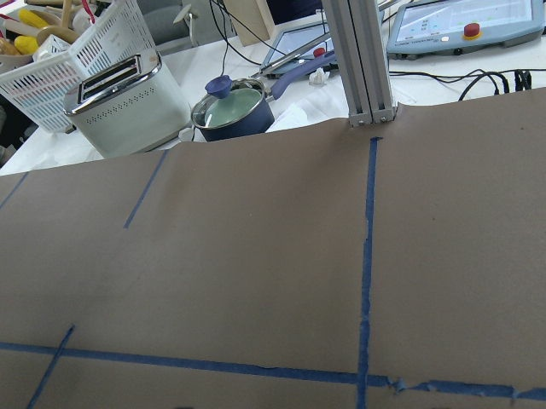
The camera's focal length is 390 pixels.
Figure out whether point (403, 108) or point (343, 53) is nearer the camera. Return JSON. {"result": "point (343, 53)"}
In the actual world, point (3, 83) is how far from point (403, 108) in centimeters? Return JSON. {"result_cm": 111.9}
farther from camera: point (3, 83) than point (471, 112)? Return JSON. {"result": true}
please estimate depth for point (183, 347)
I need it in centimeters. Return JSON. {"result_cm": 46.2}
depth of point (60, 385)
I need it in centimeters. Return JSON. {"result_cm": 48.8}
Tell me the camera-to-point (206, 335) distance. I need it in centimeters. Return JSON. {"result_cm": 46.3}
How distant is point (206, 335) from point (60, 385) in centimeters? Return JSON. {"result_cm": 20.1}
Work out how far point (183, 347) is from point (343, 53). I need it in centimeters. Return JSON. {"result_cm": 42.1}
